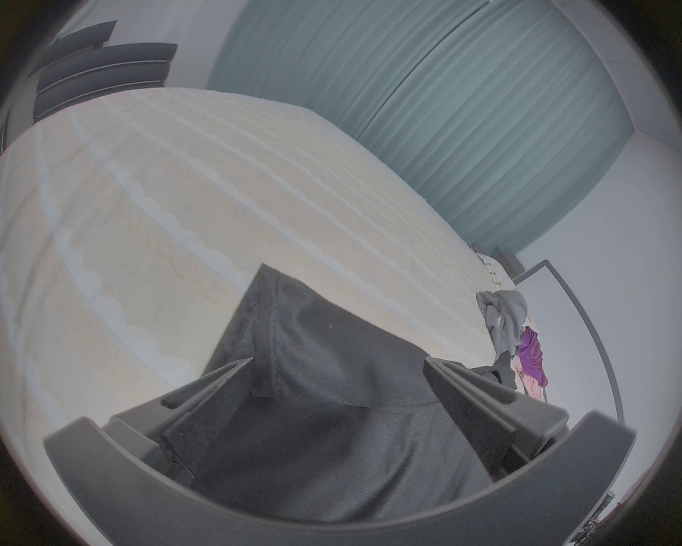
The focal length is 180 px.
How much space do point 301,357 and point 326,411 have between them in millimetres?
39

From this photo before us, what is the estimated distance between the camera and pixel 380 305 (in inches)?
8.06

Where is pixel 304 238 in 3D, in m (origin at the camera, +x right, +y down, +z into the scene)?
(-0.038, -0.038, 0.197)

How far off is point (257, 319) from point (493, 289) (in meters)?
1.140

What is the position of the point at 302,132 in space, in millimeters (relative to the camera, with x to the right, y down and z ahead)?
(-111, -409, 452)

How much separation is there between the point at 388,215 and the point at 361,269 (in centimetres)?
23.2

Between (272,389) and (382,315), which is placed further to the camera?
(382,315)

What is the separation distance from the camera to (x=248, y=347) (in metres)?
0.101

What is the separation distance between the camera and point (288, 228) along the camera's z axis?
7.53 inches

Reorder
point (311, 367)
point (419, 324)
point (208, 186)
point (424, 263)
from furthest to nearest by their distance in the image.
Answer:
point (424, 263) → point (419, 324) → point (208, 186) → point (311, 367)

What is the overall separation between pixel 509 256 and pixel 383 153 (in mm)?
1421

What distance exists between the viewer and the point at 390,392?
0.436 feet

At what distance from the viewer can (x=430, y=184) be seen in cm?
123.4

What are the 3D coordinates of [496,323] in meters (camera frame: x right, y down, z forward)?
(0.421, 0.135, 0.395)

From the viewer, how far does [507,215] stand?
116.9 cm

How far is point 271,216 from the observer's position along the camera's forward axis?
18.6 centimetres

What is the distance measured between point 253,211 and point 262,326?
12.2 centimetres

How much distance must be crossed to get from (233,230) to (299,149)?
29.8 cm

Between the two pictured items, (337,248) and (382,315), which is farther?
(337,248)

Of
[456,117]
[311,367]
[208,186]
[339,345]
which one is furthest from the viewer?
[456,117]

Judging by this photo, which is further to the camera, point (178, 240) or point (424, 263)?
point (424, 263)

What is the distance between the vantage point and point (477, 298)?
1.585ft

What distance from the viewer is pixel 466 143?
3.189ft
